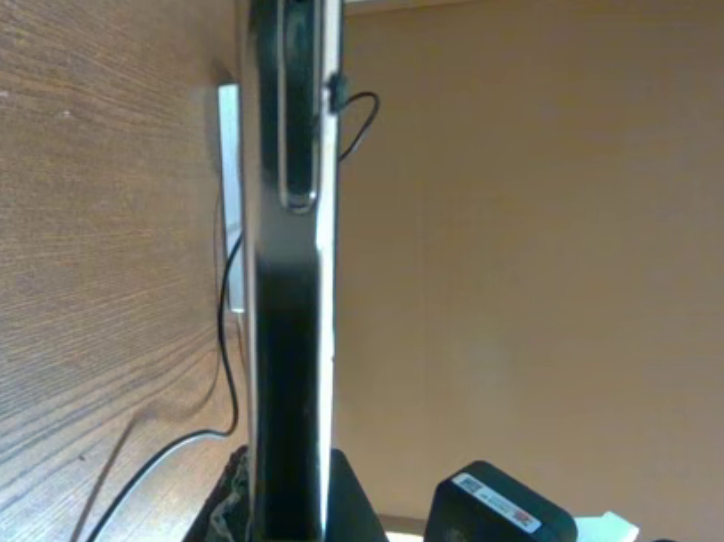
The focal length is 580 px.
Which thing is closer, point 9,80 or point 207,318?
point 9,80

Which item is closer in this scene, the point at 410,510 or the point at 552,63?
the point at 552,63

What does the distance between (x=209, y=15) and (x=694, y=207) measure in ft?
2.31

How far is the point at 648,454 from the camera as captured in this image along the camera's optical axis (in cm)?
88.2

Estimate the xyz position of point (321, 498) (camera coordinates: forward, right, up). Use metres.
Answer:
(0.066, -0.005, -0.026)

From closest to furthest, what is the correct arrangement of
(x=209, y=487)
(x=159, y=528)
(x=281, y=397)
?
(x=281, y=397)
(x=159, y=528)
(x=209, y=487)

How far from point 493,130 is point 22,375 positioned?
75.2cm

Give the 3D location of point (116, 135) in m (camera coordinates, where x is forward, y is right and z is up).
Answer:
(0.326, -0.144, 0.079)

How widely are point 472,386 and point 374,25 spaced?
0.56 m

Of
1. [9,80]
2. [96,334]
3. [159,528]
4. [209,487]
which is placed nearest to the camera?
[9,80]

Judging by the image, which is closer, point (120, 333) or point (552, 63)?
point (120, 333)

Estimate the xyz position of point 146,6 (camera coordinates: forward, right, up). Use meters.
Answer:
(0.368, -0.142, 0.175)

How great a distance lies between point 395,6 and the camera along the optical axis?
2.828 ft

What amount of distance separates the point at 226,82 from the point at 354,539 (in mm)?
518

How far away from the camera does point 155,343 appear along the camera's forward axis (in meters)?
0.37

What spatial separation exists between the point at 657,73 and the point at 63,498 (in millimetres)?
881

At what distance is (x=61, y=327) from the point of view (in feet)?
0.88

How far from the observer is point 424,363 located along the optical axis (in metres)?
0.90

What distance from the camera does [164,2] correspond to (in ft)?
1.30

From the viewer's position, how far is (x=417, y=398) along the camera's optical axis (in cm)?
90.5

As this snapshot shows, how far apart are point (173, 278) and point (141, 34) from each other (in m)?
0.16

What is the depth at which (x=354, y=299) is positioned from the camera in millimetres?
900

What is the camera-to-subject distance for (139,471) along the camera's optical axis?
0.34m
